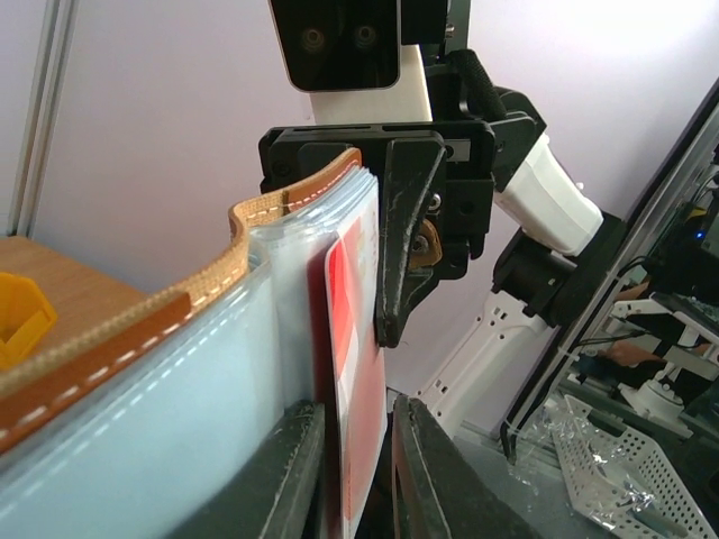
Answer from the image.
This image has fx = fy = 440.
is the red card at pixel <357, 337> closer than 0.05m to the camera no
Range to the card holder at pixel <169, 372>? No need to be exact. 0.05m
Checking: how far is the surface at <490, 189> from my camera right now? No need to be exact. 0.19m
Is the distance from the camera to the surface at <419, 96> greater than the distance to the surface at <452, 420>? no
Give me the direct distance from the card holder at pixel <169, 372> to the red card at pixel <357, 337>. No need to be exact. 0.06m
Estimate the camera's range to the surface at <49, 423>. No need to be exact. 0.04m
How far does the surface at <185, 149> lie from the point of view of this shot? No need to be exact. 0.76m
